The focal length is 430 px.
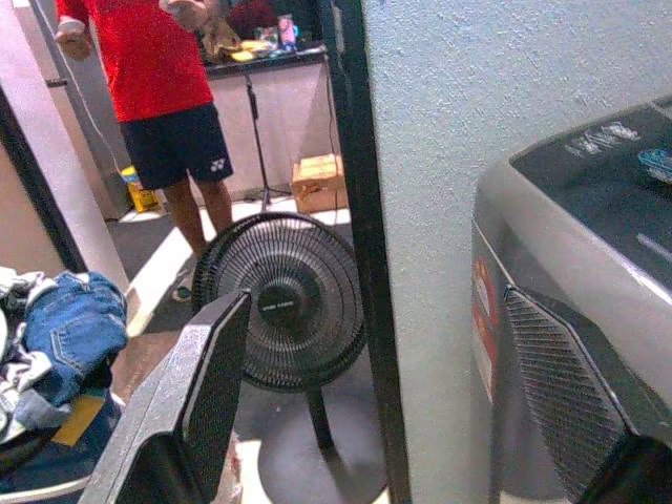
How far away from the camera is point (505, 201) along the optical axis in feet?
0.982

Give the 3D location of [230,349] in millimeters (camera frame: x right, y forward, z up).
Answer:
(-23, 93, -22)

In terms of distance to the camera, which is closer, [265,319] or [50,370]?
[50,370]

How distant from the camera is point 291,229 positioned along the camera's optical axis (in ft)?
2.510

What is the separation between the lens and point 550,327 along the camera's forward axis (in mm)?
90

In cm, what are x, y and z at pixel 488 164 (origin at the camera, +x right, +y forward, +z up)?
(16.5, 46.2, 8.9)

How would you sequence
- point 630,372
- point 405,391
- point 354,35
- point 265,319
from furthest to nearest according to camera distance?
1. point 265,319
2. point 405,391
3. point 354,35
4. point 630,372

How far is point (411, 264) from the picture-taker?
20.65 inches

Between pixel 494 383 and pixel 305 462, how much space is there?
0.781 metres

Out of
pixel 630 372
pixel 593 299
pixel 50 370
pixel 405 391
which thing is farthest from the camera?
pixel 405 391

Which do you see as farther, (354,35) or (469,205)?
(469,205)

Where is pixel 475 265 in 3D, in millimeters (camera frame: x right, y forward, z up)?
(121, 371, -16)

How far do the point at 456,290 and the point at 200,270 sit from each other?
18.26 inches

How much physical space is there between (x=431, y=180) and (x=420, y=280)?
0.444ft

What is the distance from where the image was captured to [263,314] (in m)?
0.784

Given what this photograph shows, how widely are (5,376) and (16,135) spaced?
991 mm

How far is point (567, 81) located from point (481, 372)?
0.977 ft

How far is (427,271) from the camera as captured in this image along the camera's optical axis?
530mm

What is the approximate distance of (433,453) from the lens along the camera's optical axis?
2.319ft

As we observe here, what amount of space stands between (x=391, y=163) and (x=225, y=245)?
16.78 inches

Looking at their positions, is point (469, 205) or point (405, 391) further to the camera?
point (405, 391)

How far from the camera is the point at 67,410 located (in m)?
0.478

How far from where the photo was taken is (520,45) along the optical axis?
40.2 cm
